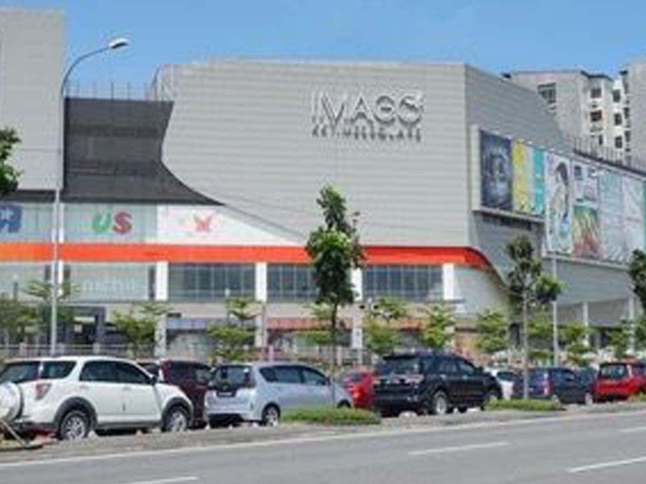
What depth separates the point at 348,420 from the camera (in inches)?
976

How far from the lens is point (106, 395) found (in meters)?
21.9

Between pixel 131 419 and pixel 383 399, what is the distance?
31.3 feet

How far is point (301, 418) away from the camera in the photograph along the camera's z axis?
982 inches

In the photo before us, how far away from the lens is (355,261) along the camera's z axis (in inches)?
1175

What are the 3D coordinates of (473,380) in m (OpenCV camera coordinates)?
(3.97, 3.65, 31.62)

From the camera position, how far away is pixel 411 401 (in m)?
30.0

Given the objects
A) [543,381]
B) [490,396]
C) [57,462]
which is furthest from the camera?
[543,381]

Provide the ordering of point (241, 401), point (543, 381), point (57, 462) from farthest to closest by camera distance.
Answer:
point (543, 381), point (241, 401), point (57, 462)

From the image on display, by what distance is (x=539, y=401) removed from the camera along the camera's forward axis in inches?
1251

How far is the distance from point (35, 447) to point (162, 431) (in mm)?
4418

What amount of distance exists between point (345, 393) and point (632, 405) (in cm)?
971

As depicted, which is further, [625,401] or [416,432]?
[625,401]

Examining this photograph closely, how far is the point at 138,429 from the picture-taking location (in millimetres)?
22867

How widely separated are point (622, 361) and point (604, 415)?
54.9ft

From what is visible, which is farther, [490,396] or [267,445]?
[490,396]

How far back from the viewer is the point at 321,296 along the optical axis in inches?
1171

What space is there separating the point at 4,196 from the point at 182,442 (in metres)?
5.30

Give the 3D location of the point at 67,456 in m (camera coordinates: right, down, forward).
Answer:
(-3.89, 3.26, 18.23)

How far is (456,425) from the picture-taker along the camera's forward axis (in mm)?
25824

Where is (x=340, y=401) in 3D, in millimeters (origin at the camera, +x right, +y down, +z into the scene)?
(424, 3766, 28334)

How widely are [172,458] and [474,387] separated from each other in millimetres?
15304

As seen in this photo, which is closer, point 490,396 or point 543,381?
point 490,396
